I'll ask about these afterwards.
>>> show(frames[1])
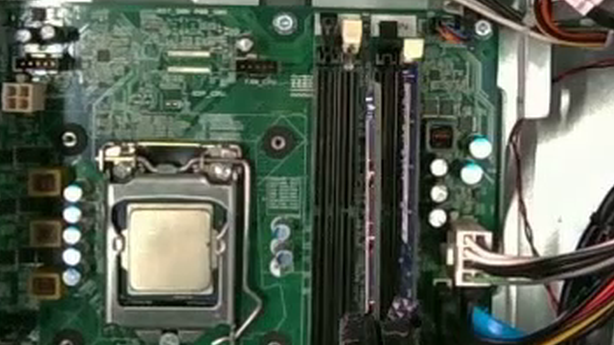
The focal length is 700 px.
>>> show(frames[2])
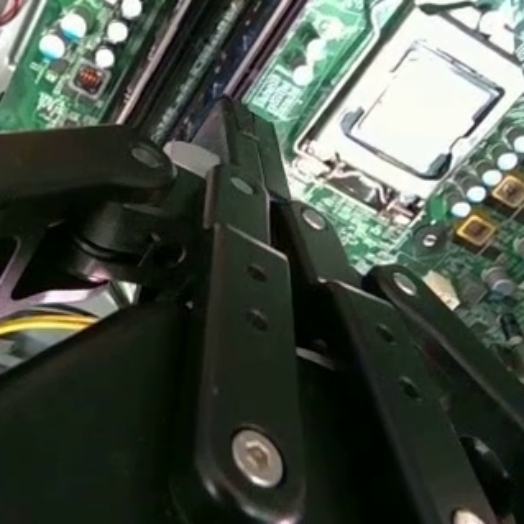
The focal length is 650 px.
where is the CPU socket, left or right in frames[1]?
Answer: left
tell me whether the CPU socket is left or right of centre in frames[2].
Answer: right
